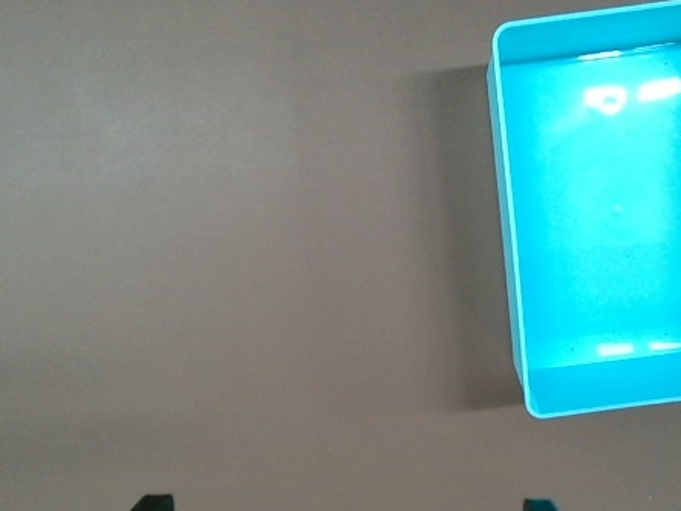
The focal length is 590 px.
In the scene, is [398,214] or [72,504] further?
[72,504]

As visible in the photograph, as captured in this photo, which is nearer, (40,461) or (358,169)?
(358,169)

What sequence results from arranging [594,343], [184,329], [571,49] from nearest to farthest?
[571,49], [594,343], [184,329]

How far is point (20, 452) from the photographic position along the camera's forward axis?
641 millimetres

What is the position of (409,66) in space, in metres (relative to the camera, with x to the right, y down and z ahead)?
(0.066, -0.177, 0.564)

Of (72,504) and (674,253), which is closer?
(674,253)

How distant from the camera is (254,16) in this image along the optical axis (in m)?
0.57

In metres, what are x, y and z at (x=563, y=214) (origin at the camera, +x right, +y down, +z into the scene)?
(0.218, -0.040, 0.563)

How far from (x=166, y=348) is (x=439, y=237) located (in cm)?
29.8

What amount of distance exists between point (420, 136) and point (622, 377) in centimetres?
29.8

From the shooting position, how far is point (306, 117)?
1.898ft

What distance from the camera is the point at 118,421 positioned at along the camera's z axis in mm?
627

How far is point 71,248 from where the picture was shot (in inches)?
24.17

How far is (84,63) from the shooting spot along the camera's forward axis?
594mm

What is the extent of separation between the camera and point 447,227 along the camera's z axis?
1.886 ft

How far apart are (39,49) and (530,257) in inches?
20.05

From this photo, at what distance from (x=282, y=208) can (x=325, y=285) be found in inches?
3.36

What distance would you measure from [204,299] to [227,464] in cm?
17.7

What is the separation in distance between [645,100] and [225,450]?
54.4 centimetres

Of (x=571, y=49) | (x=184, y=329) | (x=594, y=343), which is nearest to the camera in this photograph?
(x=571, y=49)

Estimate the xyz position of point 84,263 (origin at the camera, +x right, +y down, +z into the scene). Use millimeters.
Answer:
(-253, 9, 614)

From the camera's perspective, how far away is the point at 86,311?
61.9cm

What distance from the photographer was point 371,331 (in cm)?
59.2
